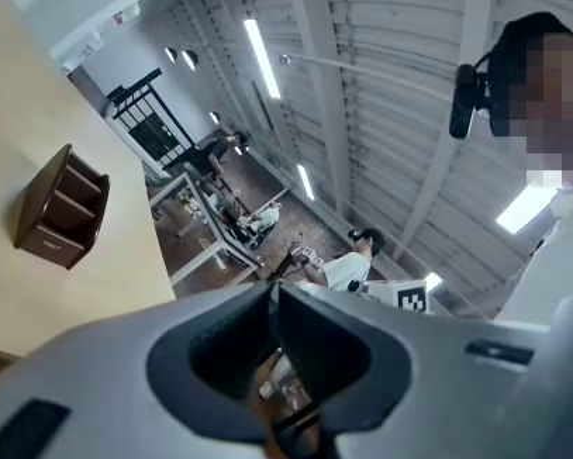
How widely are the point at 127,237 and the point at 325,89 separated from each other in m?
2.595

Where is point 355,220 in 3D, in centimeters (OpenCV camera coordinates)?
(162.8, -18.3, 492.8)

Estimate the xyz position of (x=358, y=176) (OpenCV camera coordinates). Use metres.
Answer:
(1.373, -0.964, 3.815)

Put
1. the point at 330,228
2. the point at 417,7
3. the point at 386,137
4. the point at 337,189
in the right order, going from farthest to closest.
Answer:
the point at 330,228 > the point at 337,189 > the point at 386,137 > the point at 417,7

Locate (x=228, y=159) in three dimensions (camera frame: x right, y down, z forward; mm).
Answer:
(-1500, -1763, 5110)

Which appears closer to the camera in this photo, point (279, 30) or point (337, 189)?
point (279, 30)

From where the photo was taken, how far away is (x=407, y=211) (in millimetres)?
3330

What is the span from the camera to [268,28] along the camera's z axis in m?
2.355

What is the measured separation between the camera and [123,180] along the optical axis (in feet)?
2.105

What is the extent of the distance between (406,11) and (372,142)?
1.852 meters

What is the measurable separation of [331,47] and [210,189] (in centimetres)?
212.9

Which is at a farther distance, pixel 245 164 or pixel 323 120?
pixel 245 164

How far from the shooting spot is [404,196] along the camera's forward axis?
311.9 cm

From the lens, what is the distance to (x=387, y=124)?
2271 mm

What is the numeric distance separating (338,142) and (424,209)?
1605mm

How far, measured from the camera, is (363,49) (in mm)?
1628

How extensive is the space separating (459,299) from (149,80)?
24.968 feet

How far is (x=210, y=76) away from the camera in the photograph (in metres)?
4.460

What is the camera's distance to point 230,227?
6.809 feet

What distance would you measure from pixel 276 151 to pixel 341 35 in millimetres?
3297

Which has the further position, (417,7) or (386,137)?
(386,137)

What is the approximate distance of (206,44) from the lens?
369.0 centimetres

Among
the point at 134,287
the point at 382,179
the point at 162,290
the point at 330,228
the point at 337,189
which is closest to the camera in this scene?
the point at 134,287
